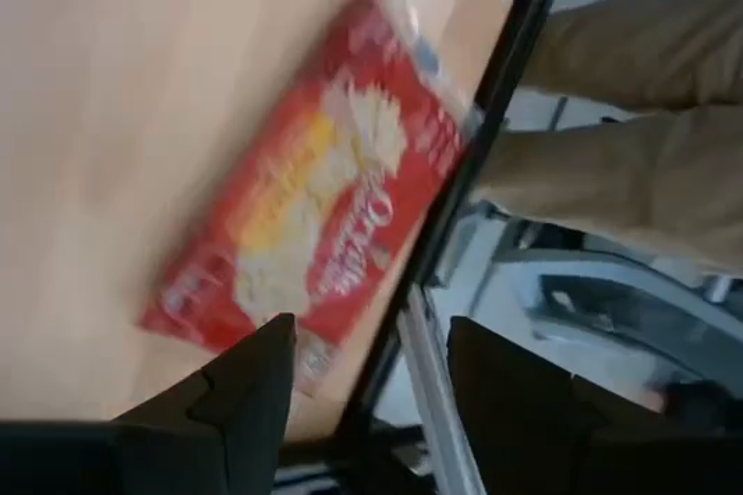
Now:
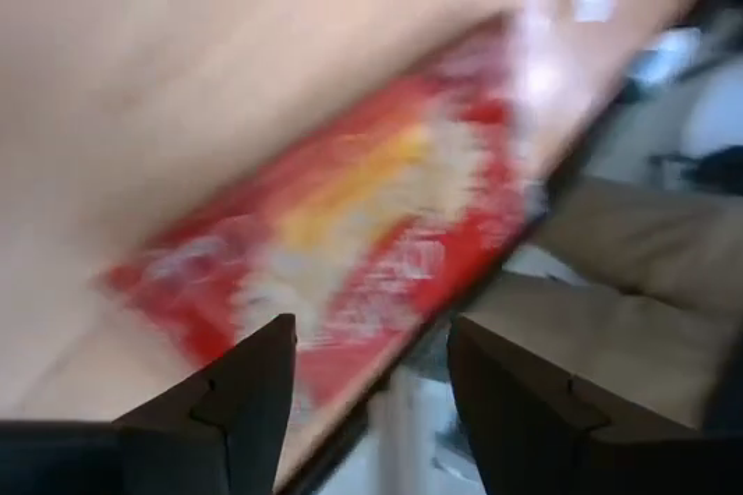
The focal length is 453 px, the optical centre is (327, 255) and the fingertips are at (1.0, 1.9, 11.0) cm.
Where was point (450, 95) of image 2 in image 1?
[347, 73]
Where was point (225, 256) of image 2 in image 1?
[212, 275]
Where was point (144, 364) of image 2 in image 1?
[193, 362]
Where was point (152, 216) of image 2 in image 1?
[150, 264]
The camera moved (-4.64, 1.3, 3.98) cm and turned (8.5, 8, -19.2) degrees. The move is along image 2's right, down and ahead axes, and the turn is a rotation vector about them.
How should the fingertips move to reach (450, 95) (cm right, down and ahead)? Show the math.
In image 1: (347, 73)
Lens distortion: small
Corrected for the turn = (347, 73) rotated by (-8.5, -8, 19.2) degrees = (330, 152)
Disparity in x = 330 − 450 = -120 px
Pixels from centre = 330 − 327 = 3 px
Depth = (focal length × move right − pixels from centre × move ahead) ÷ disparity = (453 × (-4.64) − 3 × 3.98) ÷ (-120) = (-2101.92 − 11.94) ÷ (-120) = -2113.86 ÷ (-120) = 17.6 cm
Right of the camera = (x − centre x) × depth ÷ focal length = (450 − 327) × 17.6 ÷ 453 = 4.8 cm
Down from the camera = (y − centre y) × depth ÷ focal length = (95 − 255) × 17.6 ÷ 453 = -6.2 cm
From the fingertips = (right, down, depth) − fingertips = (4.8, -6.2, 17.6) − (1.0, 1.9, 11.0) = (3.8, -8.1, 6.6) cm
Between the fingers? no
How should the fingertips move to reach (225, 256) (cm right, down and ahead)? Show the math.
In image 1: (212, 275)
Lens distortion: small
Corrected for the turn = (212, 275) rotated by (-8.5, -8, 19.2) degrees = (129, 292)
Disparity in x = 129 − 225 = -96 px
Pixels from centre = 129 − 327 = -198 px
Depth = (focal length × move right − pixels from centre × move ahead) ÷ disparity = (453 × (-4.64) − (-198) × 3.98) ÷ (-96) = (-2101.92 − (-788.04)) ÷ (-96) = -1313.88 ÷ (-96) = 13.7 cm
Right of the camera = (x − centre x) × depth ÷ focal length = (225 − 327) × 13.7 ÷ 453 = -3.1 cm
Down from the camera = (y − centre y) × depth ÷ focal length = (256 − 255) × 13.7 ÷ 453 = 0.0 cm
From the fingertips = (right, down, depth) − fingertips = (-3.1, 0.0, 13.7) − (1.0, 1.9, 11.0) = (-4.1, -1.9, 2.7) cm
Between the fingers? no
